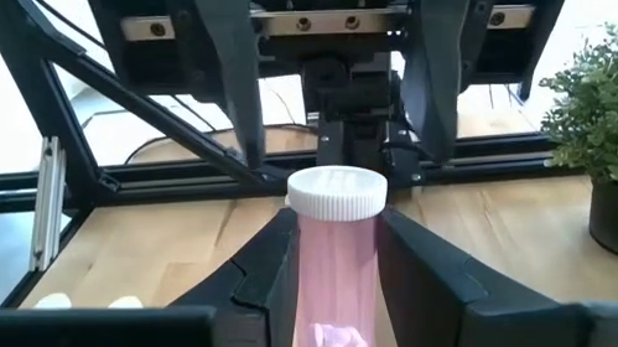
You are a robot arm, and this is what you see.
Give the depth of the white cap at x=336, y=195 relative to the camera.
3.9 inches.

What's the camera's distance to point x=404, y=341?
3.4 inches.

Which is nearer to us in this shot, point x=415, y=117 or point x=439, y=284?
Point x=439, y=284.

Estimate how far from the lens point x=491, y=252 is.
15.5 inches.

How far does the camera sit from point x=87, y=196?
20.5 inches.

